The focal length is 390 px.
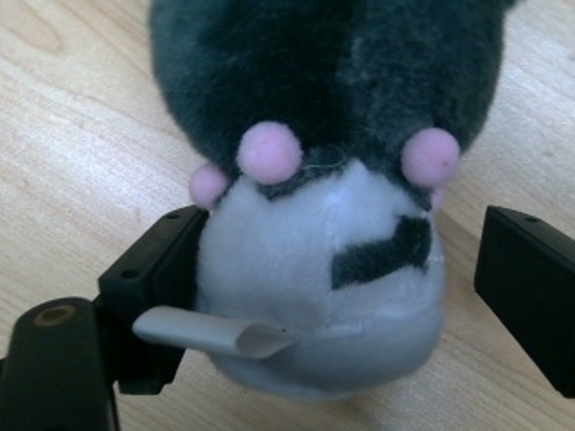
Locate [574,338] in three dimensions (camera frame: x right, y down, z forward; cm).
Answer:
(4.8, 2.1, 6.2)

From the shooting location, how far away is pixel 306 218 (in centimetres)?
6.4

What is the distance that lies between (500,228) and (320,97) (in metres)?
0.049

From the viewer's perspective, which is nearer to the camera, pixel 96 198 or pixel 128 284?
pixel 128 284

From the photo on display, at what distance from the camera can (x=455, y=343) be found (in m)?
0.113

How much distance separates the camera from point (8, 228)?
0.400 feet

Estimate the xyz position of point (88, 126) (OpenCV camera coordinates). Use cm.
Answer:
(-5.7, -2.6, 11.6)

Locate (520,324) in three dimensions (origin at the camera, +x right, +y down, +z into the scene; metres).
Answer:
(0.047, 0.022, 0.076)

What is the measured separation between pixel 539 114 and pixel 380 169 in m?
0.069

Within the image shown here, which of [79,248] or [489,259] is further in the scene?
[79,248]

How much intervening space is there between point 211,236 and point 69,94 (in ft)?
0.259

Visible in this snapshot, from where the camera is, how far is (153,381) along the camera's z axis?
6.9 cm

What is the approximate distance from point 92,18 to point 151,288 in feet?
0.285

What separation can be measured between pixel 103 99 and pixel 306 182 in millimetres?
79

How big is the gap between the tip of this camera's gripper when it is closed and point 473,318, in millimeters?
46

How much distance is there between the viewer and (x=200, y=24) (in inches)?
2.71

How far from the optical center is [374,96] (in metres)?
0.063

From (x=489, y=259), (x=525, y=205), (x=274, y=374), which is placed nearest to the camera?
(x=274, y=374)

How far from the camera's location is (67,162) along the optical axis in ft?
0.386

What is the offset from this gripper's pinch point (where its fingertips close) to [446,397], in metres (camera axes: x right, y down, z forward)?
(0.032, 0.049, 0.004)

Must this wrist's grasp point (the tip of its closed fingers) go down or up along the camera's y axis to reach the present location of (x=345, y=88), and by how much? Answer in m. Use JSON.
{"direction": "up", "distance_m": 0.027}

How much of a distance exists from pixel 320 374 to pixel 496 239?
5.2 centimetres

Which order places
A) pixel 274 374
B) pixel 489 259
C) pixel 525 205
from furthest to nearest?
pixel 525 205 > pixel 489 259 > pixel 274 374

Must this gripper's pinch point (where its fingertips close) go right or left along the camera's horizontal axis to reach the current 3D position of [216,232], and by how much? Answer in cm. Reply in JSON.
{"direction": "left", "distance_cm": 2.8}

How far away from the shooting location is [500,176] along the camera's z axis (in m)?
0.106

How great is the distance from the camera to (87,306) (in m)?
0.067
